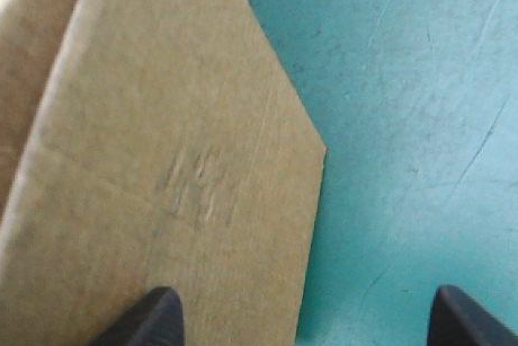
<question>Estimate the gripper-frame move that brings the fingertips to the box seen at x=130, y=147. Answer in cm.</question>
<answer>Left 3.4 cm, then up 4.0 cm, then forward 0.3 cm</answer>
